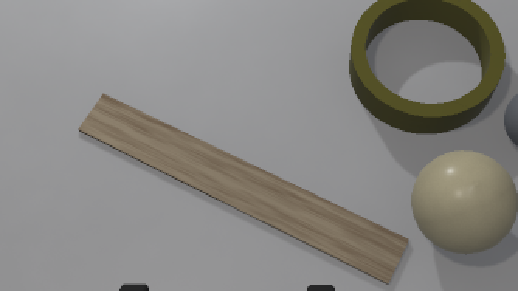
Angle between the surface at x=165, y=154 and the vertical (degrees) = 90
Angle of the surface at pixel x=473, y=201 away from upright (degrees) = 70
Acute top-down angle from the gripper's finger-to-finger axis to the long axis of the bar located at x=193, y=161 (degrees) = 28
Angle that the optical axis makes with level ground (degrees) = 65
